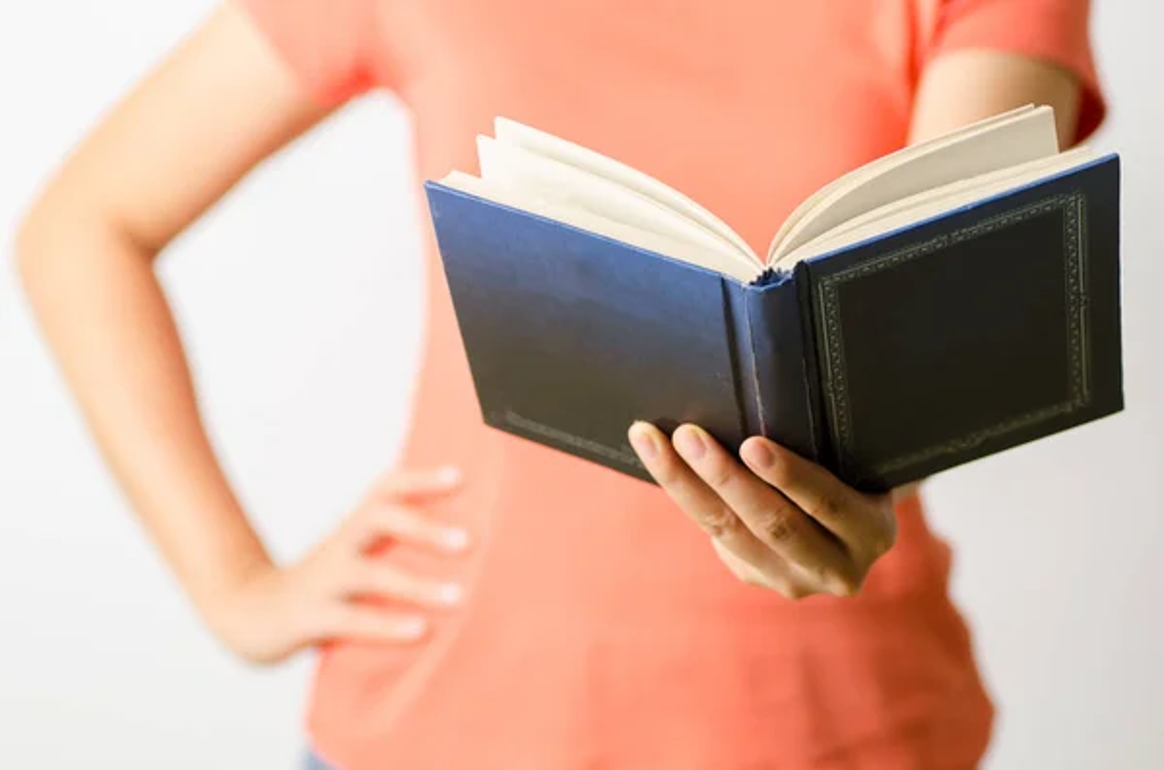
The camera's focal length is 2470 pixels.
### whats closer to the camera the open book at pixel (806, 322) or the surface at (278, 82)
the open book at pixel (806, 322)

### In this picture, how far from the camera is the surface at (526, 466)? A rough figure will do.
1015 mm

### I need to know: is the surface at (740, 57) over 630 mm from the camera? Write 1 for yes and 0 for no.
1

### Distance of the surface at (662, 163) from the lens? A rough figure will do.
992 mm

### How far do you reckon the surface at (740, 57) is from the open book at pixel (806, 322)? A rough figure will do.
171 mm

